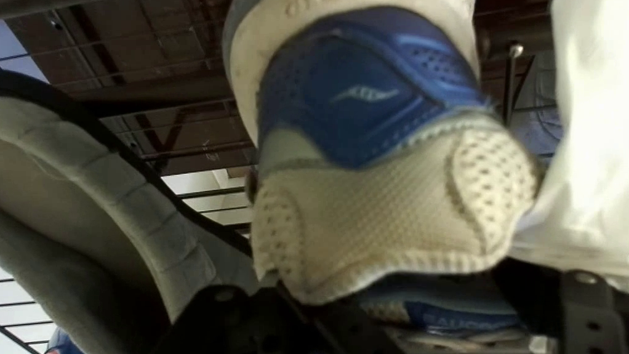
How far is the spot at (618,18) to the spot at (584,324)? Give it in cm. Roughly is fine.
About 9 centimeters.

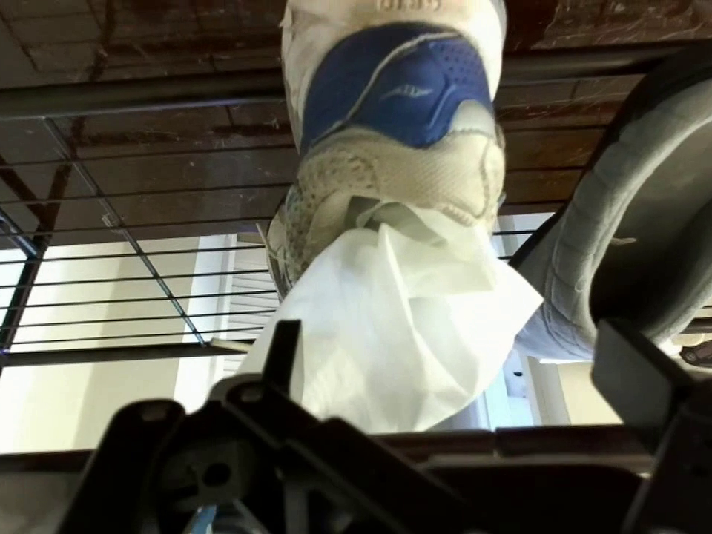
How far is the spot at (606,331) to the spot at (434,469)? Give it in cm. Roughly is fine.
About 9 centimeters.

